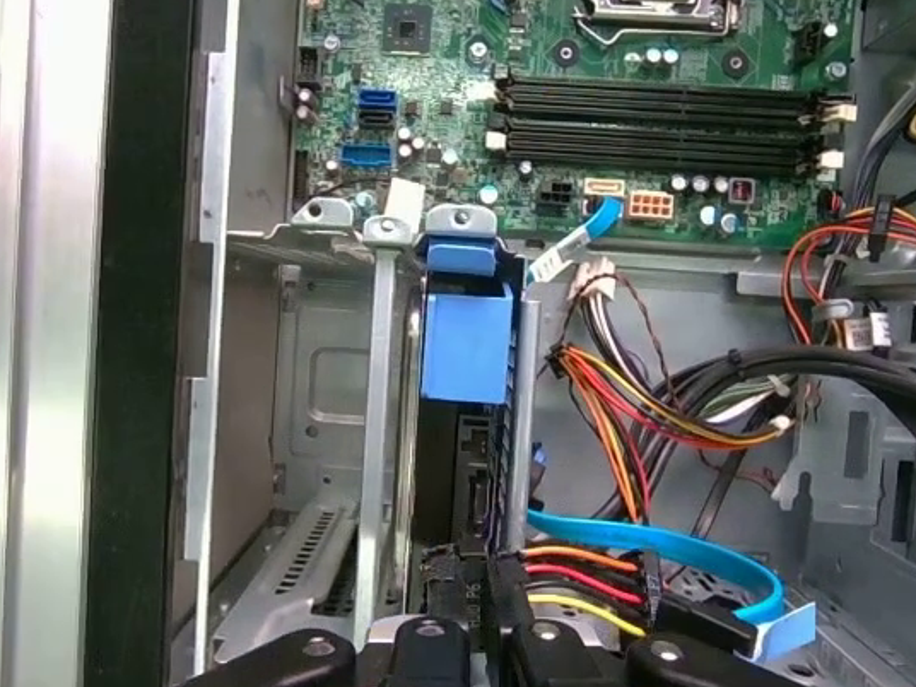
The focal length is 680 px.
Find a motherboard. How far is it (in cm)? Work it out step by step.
Pixel: (534, 64)
Opposite edges: (294, 78), (846, 78)
Span in pixels = 846 - 294 = 552 px
Actual span ≈ 24.7 cm
Distance from the camera = focal length * actual span / span in pixels = 680 * 24.7 / 552 = 30.4 cm
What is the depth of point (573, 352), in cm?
28.2
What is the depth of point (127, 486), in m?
0.16
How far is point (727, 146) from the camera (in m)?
0.30
